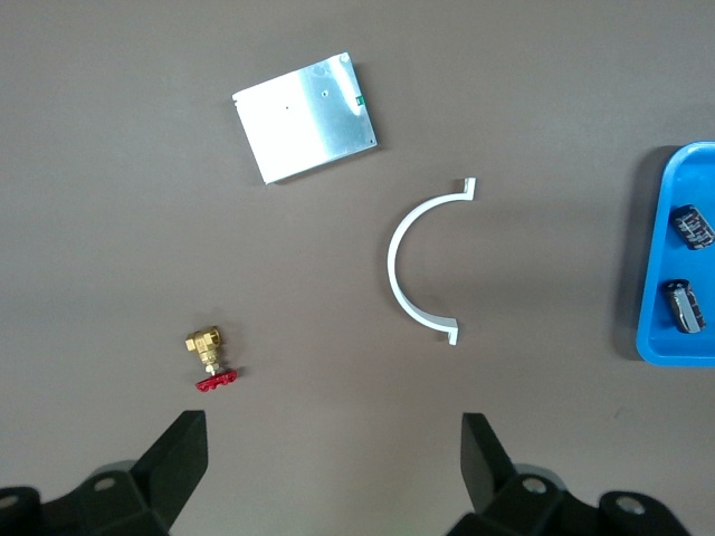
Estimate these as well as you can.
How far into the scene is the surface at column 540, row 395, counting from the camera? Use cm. 56.9
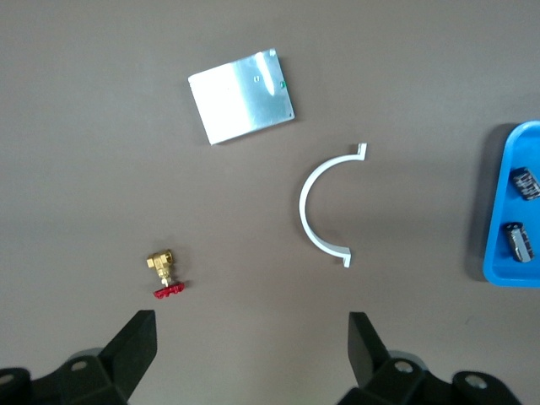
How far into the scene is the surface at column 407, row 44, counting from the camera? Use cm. 48.3
